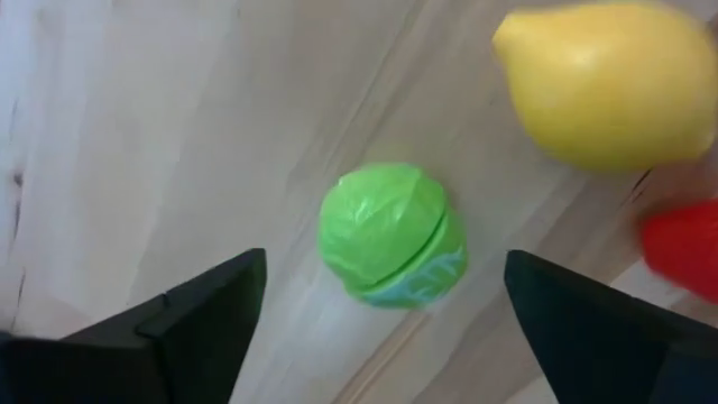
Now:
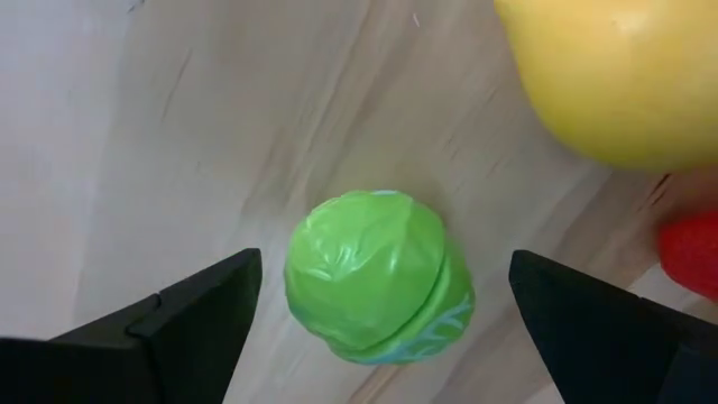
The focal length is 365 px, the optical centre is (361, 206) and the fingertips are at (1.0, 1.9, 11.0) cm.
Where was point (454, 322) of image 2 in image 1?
[449, 268]
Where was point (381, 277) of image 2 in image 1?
[391, 222]
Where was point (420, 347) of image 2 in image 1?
[419, 286]
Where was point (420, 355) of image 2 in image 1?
[419, 294]
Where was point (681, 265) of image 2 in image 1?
[663, 259]
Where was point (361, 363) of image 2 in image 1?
[372, 301]
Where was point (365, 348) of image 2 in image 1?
[375, 282]
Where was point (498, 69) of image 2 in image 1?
[496, 82]
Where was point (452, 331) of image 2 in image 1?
[447, 276]
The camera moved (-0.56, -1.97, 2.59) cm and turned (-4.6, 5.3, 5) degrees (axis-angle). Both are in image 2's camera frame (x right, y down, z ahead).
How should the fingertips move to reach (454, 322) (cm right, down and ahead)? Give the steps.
In image 1: (449, 268)
Lens distortion: small
Without the rotation = (449, 268) rotated by (4.6, -5.3, -5) degrees = (417, 231)
Parallax in y = 231 - 322 = -91 px
Pixels from centre = 231 - 206 = 25 px
Depth = (focal length * move down - pixels from centre * move ahead) / parallax = (365 * (-1.97) - 25 * 2.59) / (-91) = (-719.05 - 64.75) / (-91) = -783.8 / (-91) = 8.6 cm
Right of the camera = (x - centre x) * depth / focal length = (454 - 361) * 8.6 / 365 = 2.2 cm
Down from the camera = (y - centre y) * depth / focal length = (322 - 206) * 8.6 / 365 = 2.7 cm
Offset = (right, down, depth) - fingertips = (2.2, 2.7, 8.6) - (1.0, 1.9, 11.0) = (1.2, 0.8, -2.4) cm
Between the fingers? yes
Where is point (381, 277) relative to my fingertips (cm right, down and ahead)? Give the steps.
In image 1: (391, 222)
Lens distortion: small
Without the rotation = (391, 222) rotated by (4.6, -5.3, -5) degrees = (357, 191)
Parallax in y = 191 - 277 = -86 px
Pixels from centre = 191 - 206 = -15 px
Depth = (focal length * move down - pixels from centre * move ahead) / parallax = (365 * (-1.97) - (-15) * 2.59) / (-86) = (-719.05 - (-38.85)) / (-86) = -680.2 / (-86) = 7.9 cm
Right of the camera = (x - centre x) * depth / focal length = (381 - 361) * 7.9 / 365 = 0.4 cm
Down from the camera = (y - centre y) * depth / focal length = (277 - 206) * 7.9 / 365 = 1.5 cm
Offset = (right, down, depth) - fingertips = (0.4, 1.5, 7.9) - (1.0, 1.9, 11.0) = (-0.6, -0.4, -3.1) cm
Between the fingers? maybe
